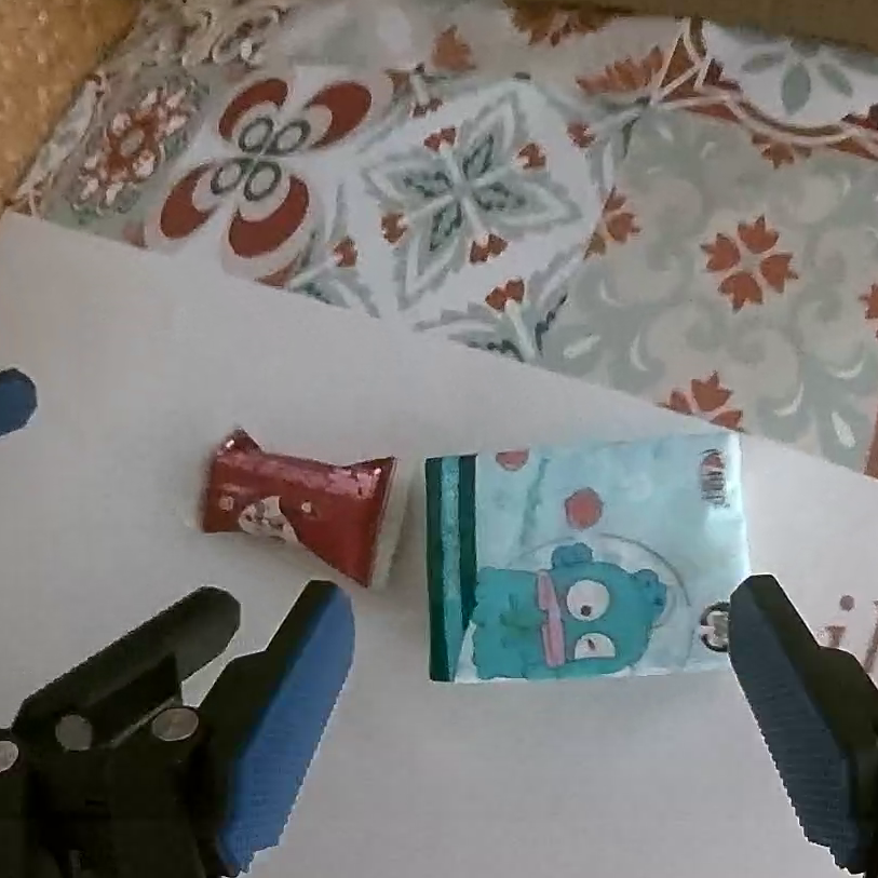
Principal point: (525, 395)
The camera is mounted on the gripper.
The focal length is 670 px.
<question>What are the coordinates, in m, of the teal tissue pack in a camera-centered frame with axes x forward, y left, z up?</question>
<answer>(0.139, -0.006, -0.031)</answer>
